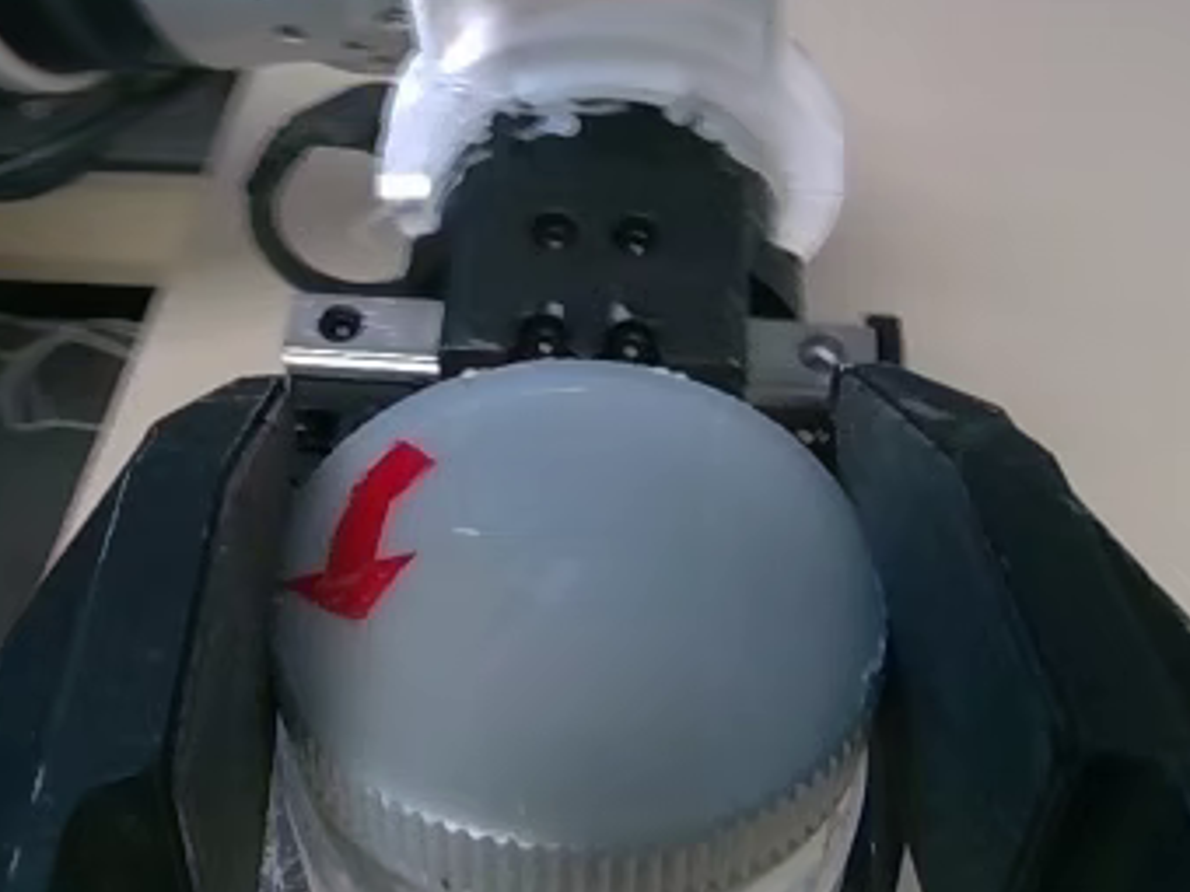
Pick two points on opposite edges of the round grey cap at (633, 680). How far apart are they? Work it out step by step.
Physical span ≈ 4.6 cm
Opposite edges: (278, 680), (880, 680)
Span in pixels = 880 − 278 = 602 px
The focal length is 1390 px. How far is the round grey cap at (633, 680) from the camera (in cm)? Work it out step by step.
Depth = focal length × physical span / span in pixels = 1390 × 4.6 / 602 = 10.6 cm
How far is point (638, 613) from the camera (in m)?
0.10
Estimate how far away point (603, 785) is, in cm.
9.6
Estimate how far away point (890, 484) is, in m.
0.11
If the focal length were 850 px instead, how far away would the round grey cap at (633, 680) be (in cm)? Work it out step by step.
Depth = focal length × physical span / span in pixels = 850 × 4.6 / 602 = 6.5 cm
